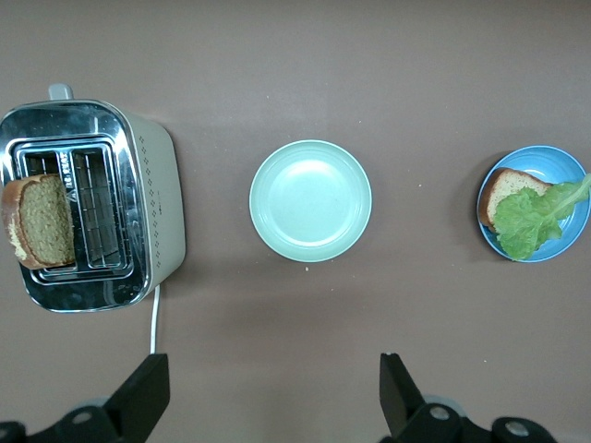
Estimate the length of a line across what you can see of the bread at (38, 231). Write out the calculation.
Real span ≈ 10.0 cm
Edges: (31, 176), (43, 266)
Span in pixels = √((43 - 31)² + (266 - 176)²) = 91 px
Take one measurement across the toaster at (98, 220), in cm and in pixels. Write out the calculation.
Real span ≈ 24.3 cm
Edges: (74, 100), (116, 307)
Span in pixels = √((116 - 74)² + (307 - 100)²) = 211 px
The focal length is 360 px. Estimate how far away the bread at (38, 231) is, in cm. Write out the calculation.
Depth = focal length × real span / span in pixels = 360 × 10.0 / 91 = 39.6 cm
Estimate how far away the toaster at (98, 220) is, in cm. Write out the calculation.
Depth = focal length × real span / span in pixels = 360 × 24.3 / 211 = 41.5 cm
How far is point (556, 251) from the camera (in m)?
0.614
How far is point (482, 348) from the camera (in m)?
0.655
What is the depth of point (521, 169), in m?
0.606
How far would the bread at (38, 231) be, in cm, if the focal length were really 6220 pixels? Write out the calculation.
Depth = focal length × real span / span in pixels = 6220 × 10.0 / 91 = 683.5 cm
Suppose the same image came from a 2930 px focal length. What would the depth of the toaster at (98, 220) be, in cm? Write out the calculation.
Depth = focal length × real span / span in pixels = 2930 × 24.3 / 211 = 337.4 cm
